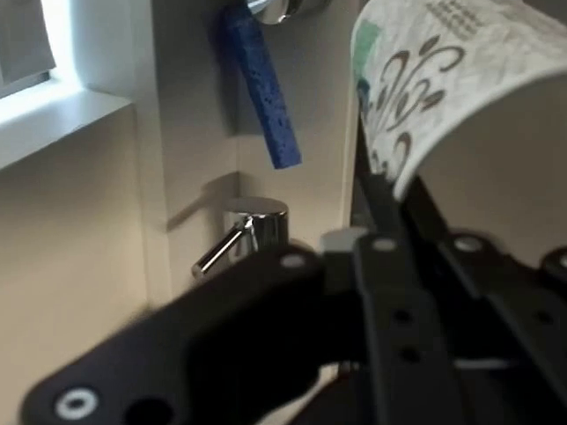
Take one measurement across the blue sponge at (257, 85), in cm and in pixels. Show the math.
Real span ≈ 11.7 cm
Opposite edges: (232, 6), (283, 167)
Apparent span = √((283 − 232)² + (167 − 6)²) = 169 px
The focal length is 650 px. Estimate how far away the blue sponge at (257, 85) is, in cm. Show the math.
Distance from the camera = focal length × real span ÷ apparent span = 650 × 11.7 ÷ 169 = 45.0 cm
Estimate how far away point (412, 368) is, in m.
0.085
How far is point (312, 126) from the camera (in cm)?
51.0
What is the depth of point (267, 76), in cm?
44.2
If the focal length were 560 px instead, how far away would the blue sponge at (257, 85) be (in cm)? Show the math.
Distance from the camera = focal length × real span ÷ apparent span = 560 × 11.7 ÷ 169 = 38.8 cm
